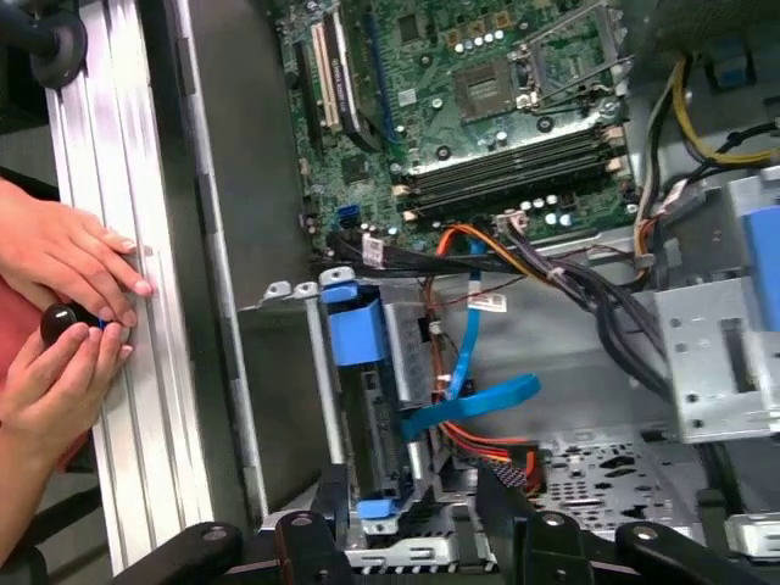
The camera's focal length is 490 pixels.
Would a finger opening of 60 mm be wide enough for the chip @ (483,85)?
Yes.

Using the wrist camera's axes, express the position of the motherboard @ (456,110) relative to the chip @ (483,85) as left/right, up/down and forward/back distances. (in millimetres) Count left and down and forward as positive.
(19, 16, 7)

